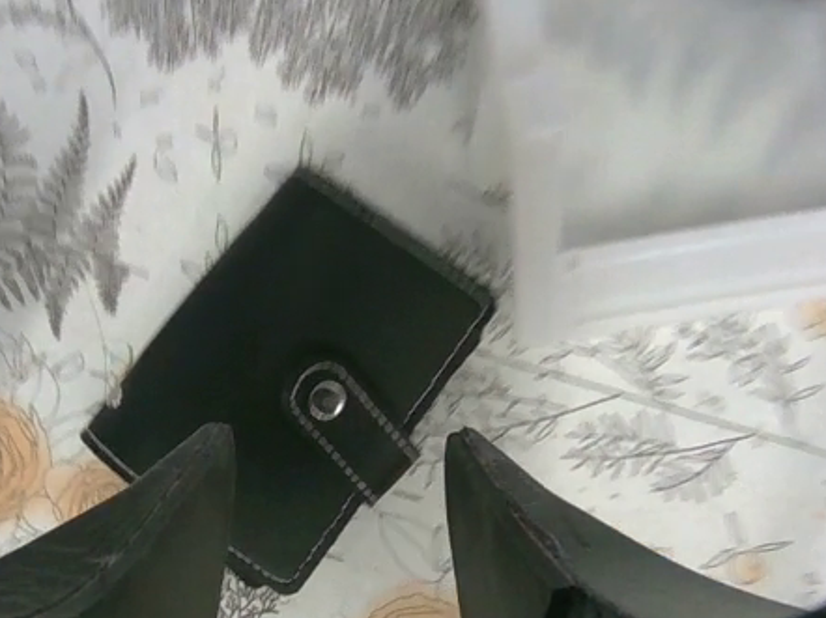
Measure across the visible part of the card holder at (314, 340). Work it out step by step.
Actual span ≈ 8.1 cm
Edges: (191, 292), (406, 468)
Span in pixels = √((406 - 191)² + (468 - 292)²) = 278 px
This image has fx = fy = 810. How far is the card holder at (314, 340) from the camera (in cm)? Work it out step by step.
Depth = focal length · actual span / span in pixels = 810 · 8.1 / 278 = 23.6 cm
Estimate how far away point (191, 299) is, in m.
0.238
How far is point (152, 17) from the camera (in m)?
0.258
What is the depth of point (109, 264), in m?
0.253
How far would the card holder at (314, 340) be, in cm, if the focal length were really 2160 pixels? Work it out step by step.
Depth = focal length · actual span / span in pixels = 2160 · 8.1 / 278 = 62.9 cm
